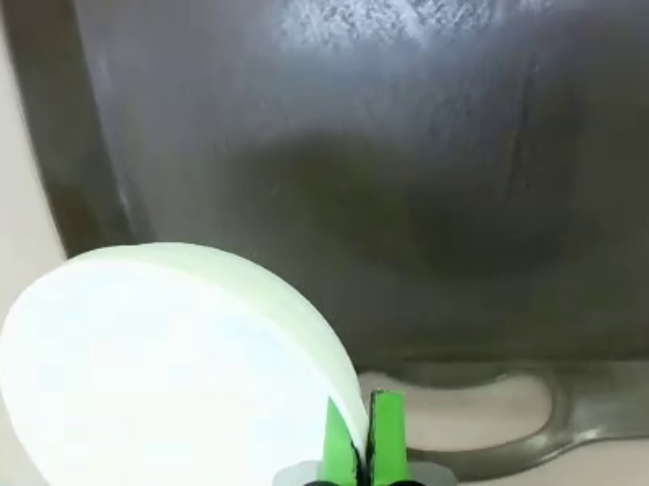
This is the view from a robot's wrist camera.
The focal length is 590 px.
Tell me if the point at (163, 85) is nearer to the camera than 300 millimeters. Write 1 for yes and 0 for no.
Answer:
1
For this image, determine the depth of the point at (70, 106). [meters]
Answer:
0.211
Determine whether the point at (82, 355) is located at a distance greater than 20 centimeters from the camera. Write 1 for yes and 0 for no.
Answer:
0
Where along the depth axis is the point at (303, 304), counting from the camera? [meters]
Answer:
0.138
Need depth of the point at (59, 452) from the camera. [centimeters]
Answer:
16.5
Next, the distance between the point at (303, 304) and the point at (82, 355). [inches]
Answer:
2.7
